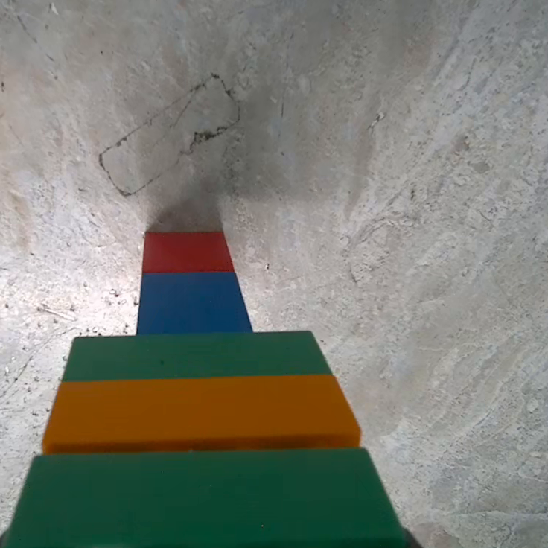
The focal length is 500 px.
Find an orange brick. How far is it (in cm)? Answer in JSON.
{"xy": [201, 416], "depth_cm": 10.2}
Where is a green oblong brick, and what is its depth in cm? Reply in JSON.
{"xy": [208, 504], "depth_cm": 8.2}
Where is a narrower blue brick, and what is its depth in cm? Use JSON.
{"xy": [192, 304], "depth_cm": 15.1}
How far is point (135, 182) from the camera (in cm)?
19.5
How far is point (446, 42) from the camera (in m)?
0.185
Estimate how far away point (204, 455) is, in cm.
9.1
